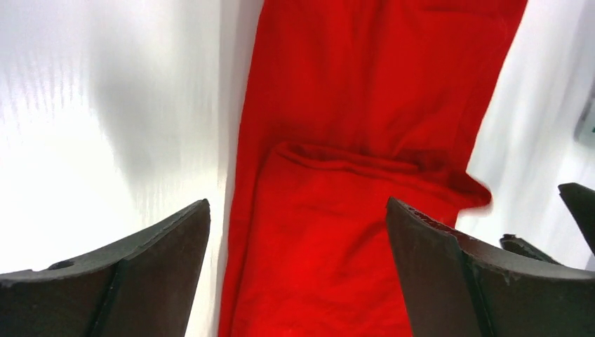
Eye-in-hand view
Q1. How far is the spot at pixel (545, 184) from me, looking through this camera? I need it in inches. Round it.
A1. Roughly 14 inches.

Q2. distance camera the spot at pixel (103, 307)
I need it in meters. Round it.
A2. Roughly 0.07 meters.

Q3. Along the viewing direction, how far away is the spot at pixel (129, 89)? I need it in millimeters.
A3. Roughly 143 millimeters.

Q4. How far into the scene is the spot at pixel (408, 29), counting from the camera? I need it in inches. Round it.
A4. Roughly 8 inches.

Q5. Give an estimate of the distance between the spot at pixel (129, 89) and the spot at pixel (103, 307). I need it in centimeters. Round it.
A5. Roughly 11 centimeters.

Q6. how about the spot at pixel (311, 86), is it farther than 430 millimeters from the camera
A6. No.

